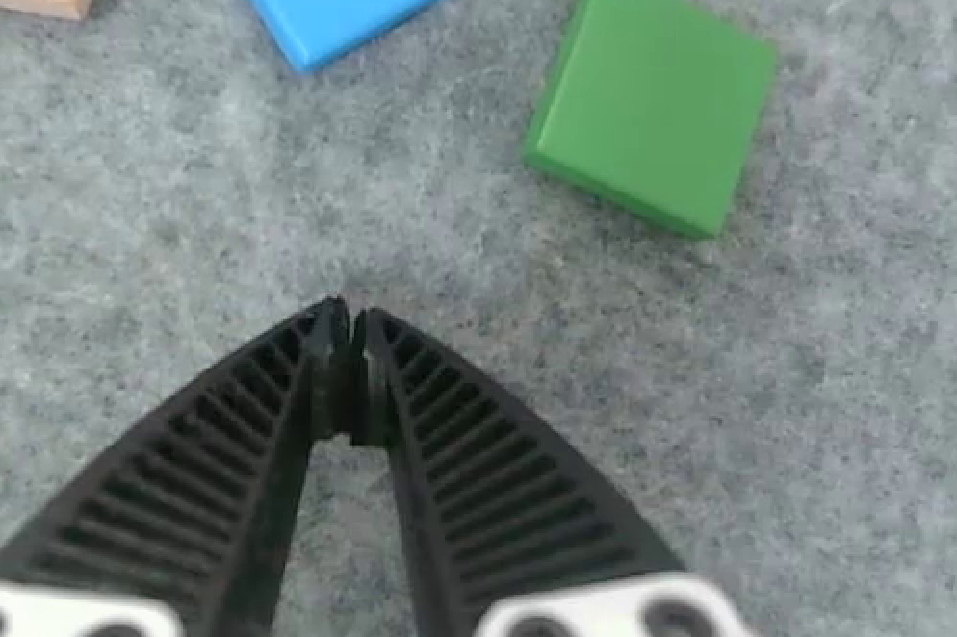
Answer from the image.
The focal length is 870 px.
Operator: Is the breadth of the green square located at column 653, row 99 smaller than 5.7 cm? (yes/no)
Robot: yes
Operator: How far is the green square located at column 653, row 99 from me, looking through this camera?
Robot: The green square located at column 653, row 99 sits 14.4 cm from the camera.
